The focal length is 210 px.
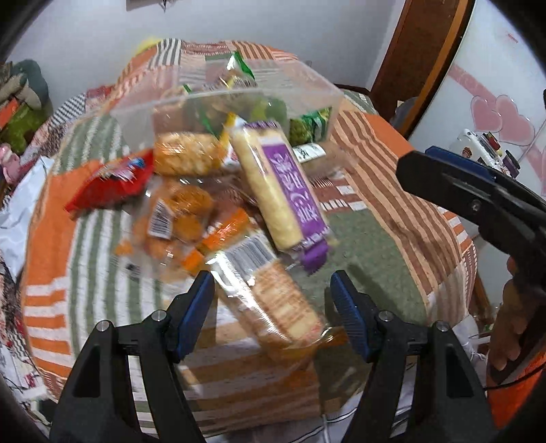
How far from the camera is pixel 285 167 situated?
146 millimetres

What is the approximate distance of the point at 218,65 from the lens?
0.25 metres

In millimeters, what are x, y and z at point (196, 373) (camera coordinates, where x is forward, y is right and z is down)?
(99, -49, 96)

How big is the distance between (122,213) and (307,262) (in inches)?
6.84

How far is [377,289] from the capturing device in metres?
0.14

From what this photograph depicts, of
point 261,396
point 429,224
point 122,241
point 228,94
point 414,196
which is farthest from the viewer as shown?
point 414,196

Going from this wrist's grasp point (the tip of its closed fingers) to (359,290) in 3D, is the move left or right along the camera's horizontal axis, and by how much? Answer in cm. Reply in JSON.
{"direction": "right", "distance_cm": 6.3}

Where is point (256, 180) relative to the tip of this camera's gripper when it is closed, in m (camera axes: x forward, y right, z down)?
(0.007, -0.011, -0.062)

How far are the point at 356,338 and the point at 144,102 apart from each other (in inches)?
12.96

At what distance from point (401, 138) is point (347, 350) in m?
0.37

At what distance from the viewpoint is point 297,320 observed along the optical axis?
10.3cm

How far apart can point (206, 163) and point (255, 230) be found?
0.211 feet

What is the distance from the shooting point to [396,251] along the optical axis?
16.5cm

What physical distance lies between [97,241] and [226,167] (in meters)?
0.14

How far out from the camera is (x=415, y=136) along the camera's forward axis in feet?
3.47

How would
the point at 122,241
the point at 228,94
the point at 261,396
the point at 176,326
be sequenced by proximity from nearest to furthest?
the point at 176,326 → the point at 261,396 → the point at 122,241 → the point at 228,94

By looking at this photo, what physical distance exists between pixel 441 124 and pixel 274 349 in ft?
4.50

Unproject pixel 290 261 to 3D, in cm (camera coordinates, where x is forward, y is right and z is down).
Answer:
(13.7, 1.1, 2.7)

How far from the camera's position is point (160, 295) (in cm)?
12.3

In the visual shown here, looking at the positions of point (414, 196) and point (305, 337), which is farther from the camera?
point (414, 196)

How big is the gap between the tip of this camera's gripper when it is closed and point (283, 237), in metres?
0.03

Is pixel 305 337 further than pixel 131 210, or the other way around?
pixel 131 210

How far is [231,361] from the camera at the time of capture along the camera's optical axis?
0.351 ft

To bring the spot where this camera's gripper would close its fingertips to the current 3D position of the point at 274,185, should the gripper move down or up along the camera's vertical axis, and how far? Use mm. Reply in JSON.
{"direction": "up", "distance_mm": 57}

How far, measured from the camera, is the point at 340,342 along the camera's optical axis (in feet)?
0.38

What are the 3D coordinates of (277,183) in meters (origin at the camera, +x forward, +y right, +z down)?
(0.137, 0.002, -0.024)

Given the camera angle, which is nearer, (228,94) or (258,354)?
(258,354)
